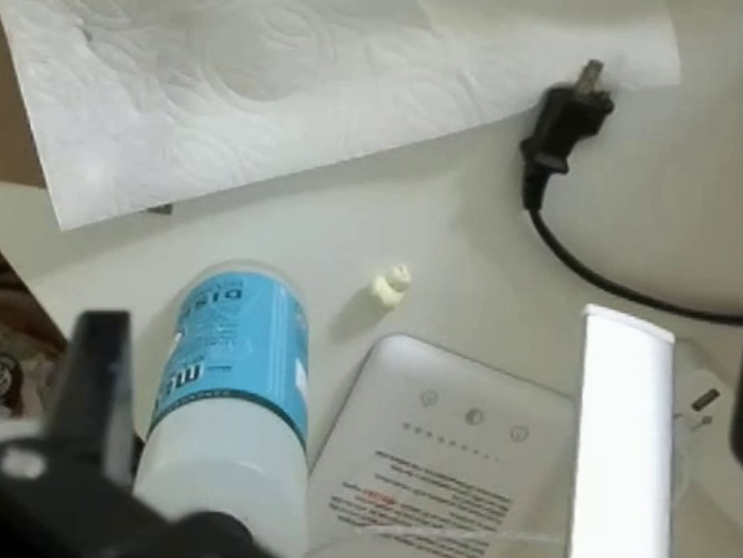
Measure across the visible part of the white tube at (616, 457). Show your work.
Actual span ≈ 3.4 cm
Endpoints: (576, 456), (675, 460)
Apparent span = √((675 - 576)² + (460 - 456)²) = 99 px
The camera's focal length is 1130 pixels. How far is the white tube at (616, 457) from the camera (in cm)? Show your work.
Distance from the camera = focal length × actual span / apparent span = 1130 × 3.4 / 99 = 38.8 cm
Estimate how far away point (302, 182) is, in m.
0.52
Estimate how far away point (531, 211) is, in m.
0.51
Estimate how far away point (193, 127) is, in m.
0.51
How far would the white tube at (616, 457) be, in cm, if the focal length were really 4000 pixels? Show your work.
Distance from the camera = focal length × actual span / apparent span = 4000 × 3.4 / 99 = 137.4 cm
